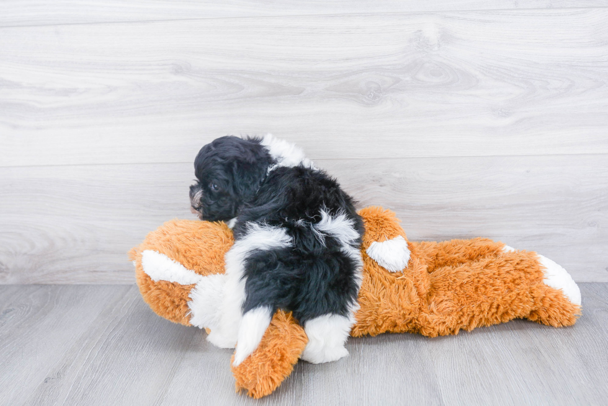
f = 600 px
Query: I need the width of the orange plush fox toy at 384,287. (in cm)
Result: ~15 centimeters.
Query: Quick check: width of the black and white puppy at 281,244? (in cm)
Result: ~15 centimeters.
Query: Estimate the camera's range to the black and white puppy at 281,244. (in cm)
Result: ~64 centimeters.
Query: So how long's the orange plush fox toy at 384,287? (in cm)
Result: ~52 centimeters.
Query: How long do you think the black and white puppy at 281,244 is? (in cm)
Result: ~26 centimeters.
